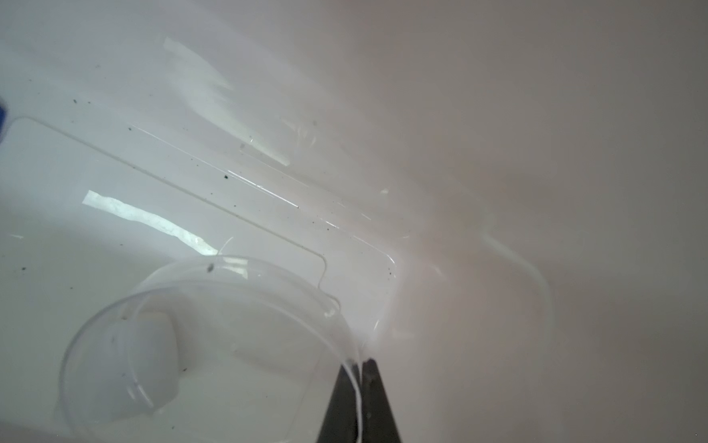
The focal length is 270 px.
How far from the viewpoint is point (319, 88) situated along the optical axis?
16.5 cm

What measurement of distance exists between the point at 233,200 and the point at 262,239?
0.027m

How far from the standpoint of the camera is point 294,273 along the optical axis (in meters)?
0.169

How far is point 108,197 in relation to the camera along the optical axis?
145mm

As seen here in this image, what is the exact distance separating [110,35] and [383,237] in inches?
7.14

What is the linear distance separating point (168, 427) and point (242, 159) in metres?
0.153

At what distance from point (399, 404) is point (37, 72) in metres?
0.270

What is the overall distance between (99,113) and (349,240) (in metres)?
0.150

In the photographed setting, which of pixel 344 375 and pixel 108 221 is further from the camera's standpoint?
pixel 108 221

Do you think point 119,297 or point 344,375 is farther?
point 119,297

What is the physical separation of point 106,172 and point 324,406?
17.8 centimetres

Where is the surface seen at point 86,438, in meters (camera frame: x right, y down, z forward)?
(-0.145, 0.110, 0.146)

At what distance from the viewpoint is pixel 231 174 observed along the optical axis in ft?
0.519

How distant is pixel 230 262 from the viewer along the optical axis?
160mm

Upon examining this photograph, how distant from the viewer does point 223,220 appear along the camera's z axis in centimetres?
15.9

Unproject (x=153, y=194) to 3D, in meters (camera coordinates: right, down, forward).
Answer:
(-0.111, -0.014, 0.150)

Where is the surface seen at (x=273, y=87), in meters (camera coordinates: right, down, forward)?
(-0.047, -0.074, 0.160)

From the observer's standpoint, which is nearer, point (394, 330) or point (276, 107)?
point (276, 107)

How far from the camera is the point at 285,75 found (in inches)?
6.30

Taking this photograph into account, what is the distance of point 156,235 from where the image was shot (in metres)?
0.151

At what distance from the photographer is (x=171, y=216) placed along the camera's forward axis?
0.500ft
